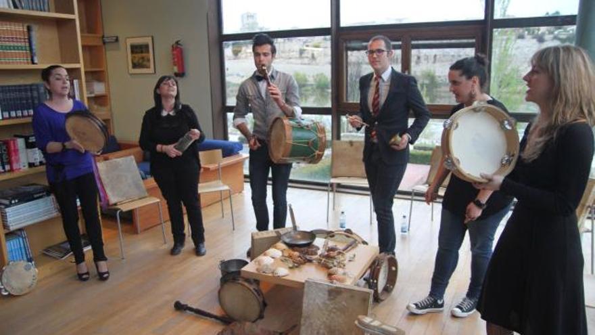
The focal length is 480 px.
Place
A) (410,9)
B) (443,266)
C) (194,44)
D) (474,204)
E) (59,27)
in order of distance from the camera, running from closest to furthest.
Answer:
(474,204)
(443,266)
(59,27)
(410,9)
(194,44)

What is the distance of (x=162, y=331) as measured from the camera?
281 centimetres

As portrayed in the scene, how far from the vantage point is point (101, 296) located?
128 inches

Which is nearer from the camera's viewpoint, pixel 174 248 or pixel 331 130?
pixel 174 248

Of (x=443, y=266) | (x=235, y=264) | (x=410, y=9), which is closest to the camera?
(x=443, y=266)

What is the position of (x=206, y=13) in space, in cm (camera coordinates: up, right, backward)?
(195, -115, -605)

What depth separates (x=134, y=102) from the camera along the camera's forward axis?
6887 millimetres

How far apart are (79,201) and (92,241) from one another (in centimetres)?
32

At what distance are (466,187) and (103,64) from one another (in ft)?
19.9

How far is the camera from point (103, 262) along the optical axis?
353 cm

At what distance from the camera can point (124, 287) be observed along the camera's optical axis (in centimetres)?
339

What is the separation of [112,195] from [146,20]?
3.42 m

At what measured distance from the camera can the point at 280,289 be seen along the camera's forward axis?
328 cm

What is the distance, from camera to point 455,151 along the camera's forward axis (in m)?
1.99

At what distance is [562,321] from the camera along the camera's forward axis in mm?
1721

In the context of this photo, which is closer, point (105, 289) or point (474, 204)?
point (474, 204)

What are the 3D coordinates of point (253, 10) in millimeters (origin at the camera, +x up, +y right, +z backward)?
(1981, -551, -6031)

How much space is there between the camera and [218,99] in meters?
6.35

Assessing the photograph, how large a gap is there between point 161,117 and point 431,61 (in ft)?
9.52

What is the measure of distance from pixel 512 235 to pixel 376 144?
4.80 feet

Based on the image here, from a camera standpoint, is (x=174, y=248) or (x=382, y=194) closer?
(x=382, y=194)

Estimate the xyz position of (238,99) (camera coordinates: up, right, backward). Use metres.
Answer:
(0.51, -0.45, -3.60)

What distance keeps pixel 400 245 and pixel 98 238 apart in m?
2.39
